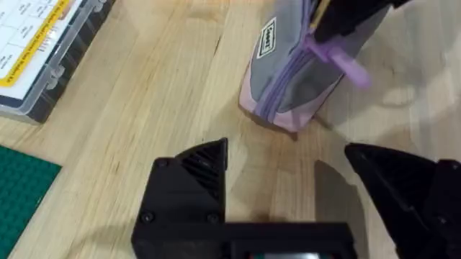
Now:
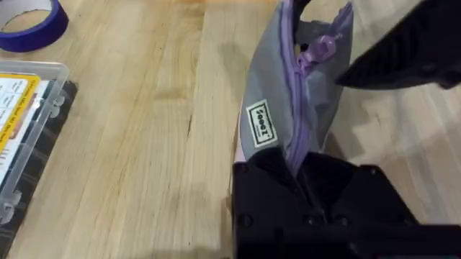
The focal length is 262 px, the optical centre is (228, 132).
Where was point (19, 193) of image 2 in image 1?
[63, 68]
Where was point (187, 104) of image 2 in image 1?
[218, 26]
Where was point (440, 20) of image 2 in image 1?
out of view
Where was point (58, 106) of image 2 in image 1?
[102, 3]
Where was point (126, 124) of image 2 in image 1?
[159, 33]
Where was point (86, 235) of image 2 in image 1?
[115, 116]
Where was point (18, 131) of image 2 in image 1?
[66, 14]
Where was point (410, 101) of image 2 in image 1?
[428, 62]
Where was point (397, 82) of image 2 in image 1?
moved
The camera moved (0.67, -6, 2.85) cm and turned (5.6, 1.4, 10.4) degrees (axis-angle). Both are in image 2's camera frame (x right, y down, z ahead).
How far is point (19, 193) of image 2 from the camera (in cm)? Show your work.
In image 1: (63, 68)
Lens distortion: small
Corrected for the turn = (63, 68) rotated by (-5.6, -1.4, -10.4) degrees = (50, 125)
Shift in y = 125 - 193 = -68 px
Pixels from centre = 125 - 132 = -7 px
Depth = (focal length * move down - pixels from centre * move ahead) / shift = (262 * (-6) - (-7) * 2.85) / (-68) = (-1572 - (-19.95)) / (-68) = -1552.05 / (-68) = 22.8 cm
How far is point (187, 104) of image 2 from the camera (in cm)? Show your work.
In image 1: (218, 26)
Lens distortion: small
Corrected for the turn = (218, 26) rotated by (-5.6, -1.4, -10.4) degrees = (196, 58)
Shift in y = 58 - 104 = -46 px
Pixels from centre = 58 - 132 = -74 px
Depth = (focal length * move down - pixels from centre * move ahead) / shift = (262 * (-6) - (-74) * 2.85) / (-46) = (-1572 - (-210.9)) / (-46) = -1361.1 / (-46) = 29.6 cm
